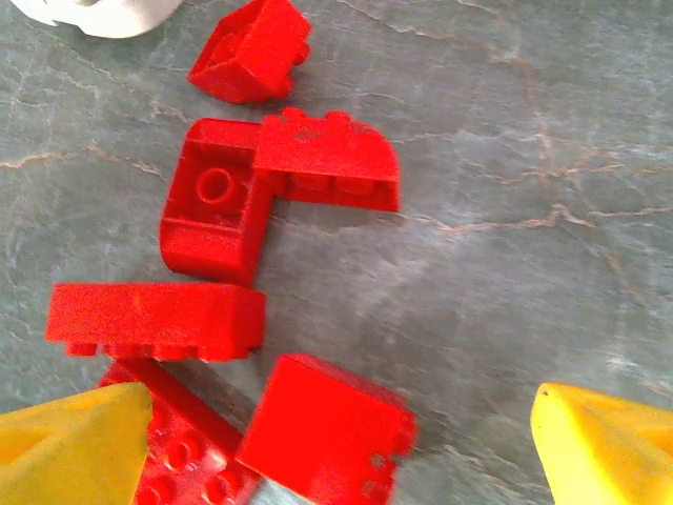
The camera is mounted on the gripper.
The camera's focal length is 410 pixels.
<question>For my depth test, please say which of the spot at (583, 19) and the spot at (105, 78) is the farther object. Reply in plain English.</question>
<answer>Seen from the camera, of the spot at (583, 19) and the spot at (105, 78) the further one is the spot at (105, 78).</answer>
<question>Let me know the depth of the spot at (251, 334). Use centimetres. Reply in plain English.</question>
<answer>By my estimate, the spot at (251, 334) is 14.0 centimetres from the camera.</answer>
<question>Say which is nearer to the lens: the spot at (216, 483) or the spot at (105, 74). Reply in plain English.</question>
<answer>In the depth comparison of the spot at (216, 483) and the spot at (105, 74), the closer one is the spot at (216, 483).</answer>
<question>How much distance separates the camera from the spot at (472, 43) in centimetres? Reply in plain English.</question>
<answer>Measured from the camera, the spot at (472, 43) is 16.6 centimetres away.</answer>
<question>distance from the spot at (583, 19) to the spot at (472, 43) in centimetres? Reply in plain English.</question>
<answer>Going straight from the spot at (583, 19) to the spot at (472, 43) covers 4.3 centimetres.</answer>
